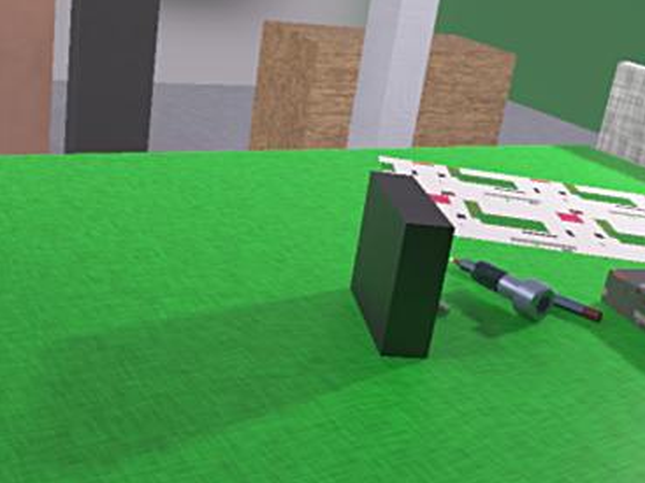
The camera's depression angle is 20 degrees.
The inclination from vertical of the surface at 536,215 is 90 degrees.
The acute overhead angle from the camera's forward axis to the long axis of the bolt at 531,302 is 40 degrees.
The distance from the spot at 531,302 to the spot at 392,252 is 0.121 metres.
